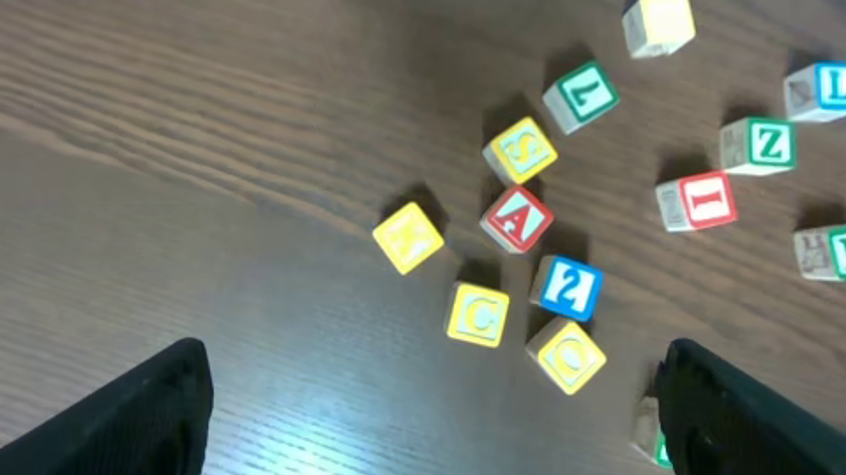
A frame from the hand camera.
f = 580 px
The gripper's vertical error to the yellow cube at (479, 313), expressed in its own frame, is 14.1 centimeters down.
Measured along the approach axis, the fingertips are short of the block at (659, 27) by 28.4 centimeters.
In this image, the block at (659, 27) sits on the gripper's right.
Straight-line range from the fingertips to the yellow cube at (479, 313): 23.2 centimeters.
